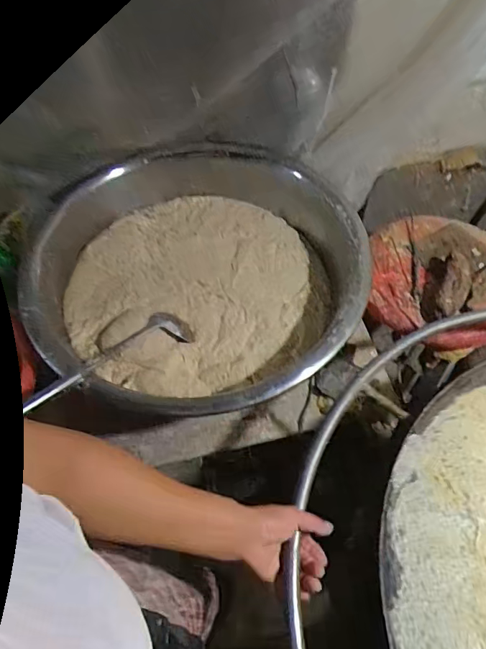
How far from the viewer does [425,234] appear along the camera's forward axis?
3.233 feet

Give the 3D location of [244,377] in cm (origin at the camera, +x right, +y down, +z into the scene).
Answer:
(0.2, 9.0, 79.8)

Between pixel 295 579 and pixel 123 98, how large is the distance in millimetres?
949

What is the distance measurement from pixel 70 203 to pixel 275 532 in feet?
2.692

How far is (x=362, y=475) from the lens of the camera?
32.77 inches

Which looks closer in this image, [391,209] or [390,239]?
[390,239]

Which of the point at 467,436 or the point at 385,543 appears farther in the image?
the point at 467,436

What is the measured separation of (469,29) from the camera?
793mm

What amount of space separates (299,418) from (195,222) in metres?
0.466

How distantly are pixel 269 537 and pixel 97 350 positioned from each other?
45.3 cm

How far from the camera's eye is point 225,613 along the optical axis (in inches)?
38.69

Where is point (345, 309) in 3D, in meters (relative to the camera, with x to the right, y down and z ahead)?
(0.164, -0.025, 0.751)

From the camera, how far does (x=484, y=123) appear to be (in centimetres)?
105.1

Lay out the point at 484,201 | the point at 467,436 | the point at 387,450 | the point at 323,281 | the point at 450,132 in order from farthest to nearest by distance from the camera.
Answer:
the point at 484,201 > the point at 450,132 > the point at 323,281 > the point at 387,450 > the point at 467,436

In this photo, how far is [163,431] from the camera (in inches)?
32.69

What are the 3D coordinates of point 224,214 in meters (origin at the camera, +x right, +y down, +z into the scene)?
(-0.039, -0.235, 1.008)

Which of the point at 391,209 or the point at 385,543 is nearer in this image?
the point at 385,543

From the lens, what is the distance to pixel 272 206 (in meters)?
1.075

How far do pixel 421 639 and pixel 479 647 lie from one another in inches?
2.34

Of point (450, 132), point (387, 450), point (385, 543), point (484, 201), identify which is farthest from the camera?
point (484, 201)

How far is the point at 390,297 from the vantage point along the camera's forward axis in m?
0.915

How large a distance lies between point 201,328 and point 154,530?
43.9 centimetres

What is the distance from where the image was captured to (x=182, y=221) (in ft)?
3.333
